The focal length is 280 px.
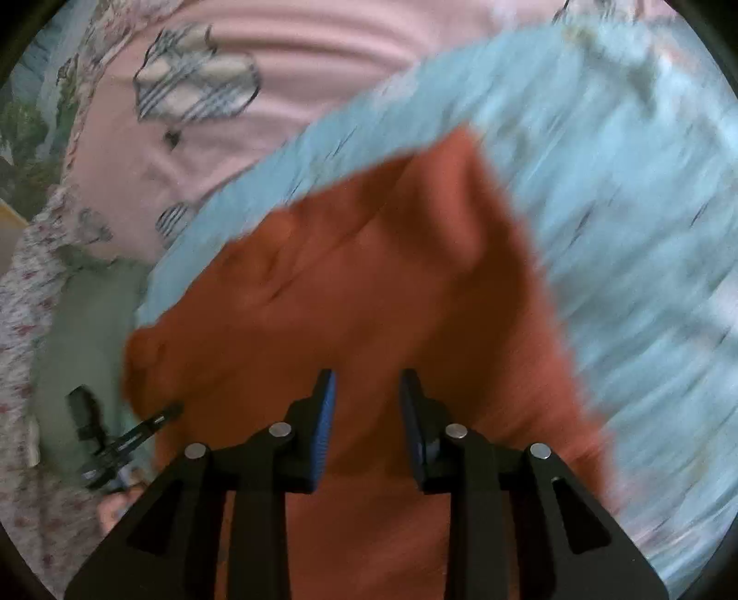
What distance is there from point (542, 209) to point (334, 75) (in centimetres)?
29.1

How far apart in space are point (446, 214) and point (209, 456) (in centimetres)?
16.0

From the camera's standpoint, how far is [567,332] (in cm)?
11.4

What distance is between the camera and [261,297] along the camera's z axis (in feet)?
0.88

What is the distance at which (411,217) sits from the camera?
0.562 feet

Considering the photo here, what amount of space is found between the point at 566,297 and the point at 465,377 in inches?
2.66

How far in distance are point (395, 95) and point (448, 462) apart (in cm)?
32.7

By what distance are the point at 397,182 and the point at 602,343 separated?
0.15 meters

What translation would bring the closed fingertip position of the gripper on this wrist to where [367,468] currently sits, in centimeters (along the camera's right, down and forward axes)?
(-0.1, 5.7, 1.7)

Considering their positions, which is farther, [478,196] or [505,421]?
[478,196]

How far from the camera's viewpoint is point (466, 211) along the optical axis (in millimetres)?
149

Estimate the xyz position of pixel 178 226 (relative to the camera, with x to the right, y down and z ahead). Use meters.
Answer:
(-0.384, -0.163, 0.469)

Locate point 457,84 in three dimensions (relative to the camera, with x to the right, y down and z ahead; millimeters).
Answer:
(90, -221, 208)

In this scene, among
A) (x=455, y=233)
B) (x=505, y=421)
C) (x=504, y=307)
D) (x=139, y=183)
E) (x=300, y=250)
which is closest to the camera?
(x=505, y=421)

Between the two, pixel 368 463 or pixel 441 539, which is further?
pixel 368 463

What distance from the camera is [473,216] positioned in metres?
0.15

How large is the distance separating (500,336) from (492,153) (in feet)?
0.42

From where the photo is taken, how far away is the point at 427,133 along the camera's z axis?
0.21 m

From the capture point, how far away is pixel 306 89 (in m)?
0.27

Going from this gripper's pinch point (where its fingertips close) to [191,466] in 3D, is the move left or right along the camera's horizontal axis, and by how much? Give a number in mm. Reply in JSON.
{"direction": "left", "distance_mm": 50}

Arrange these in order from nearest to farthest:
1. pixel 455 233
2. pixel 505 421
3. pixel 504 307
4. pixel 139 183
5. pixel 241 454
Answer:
pixel 241 454
pixel 505 421
pixel 504 307
pixel 455 233
pixel 139 183

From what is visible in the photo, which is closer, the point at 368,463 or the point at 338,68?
the point at 368,463

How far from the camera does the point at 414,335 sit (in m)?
0.16

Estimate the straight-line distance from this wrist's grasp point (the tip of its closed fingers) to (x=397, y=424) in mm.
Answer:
38

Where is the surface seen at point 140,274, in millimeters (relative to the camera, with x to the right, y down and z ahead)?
(-581, -82, 554)

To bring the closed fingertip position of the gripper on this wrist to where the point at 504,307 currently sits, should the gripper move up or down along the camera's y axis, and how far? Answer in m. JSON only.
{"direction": "up", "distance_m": 0.036}

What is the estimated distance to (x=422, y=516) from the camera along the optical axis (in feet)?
0.37
